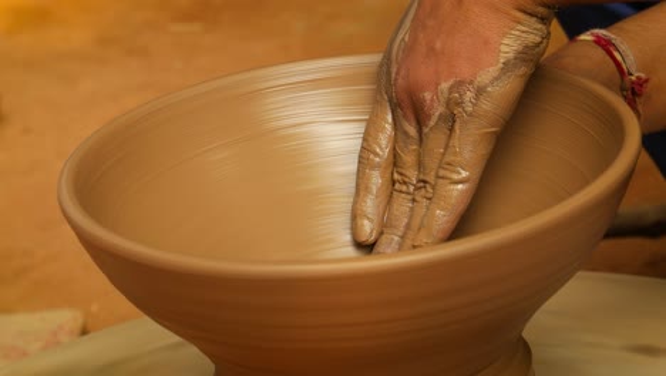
How long is the red and white bangle, measured along its longest visible side? I need it in mm.

70

Estimate depth: the red and white bangle. I need it in mm.

1099

